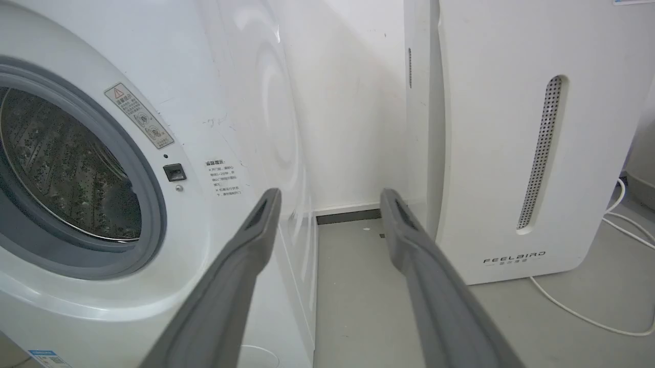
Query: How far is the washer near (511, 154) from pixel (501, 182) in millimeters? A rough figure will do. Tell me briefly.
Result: Roughly 57 millimetres.
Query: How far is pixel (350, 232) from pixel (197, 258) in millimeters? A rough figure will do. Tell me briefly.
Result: Roughly 601 millimetres.
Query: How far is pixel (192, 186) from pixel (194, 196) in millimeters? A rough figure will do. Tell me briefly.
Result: Roughly 14 millimetres.
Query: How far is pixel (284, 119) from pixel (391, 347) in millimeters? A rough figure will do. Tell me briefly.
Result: Roughly 554 millimetres.
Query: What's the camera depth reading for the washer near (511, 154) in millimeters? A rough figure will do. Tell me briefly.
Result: Around 443 millimetres.
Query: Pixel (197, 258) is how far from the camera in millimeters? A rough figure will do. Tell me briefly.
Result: 377 millimetres, roughly.
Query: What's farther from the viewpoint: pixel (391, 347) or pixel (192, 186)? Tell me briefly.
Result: That's pixel (391, 347).
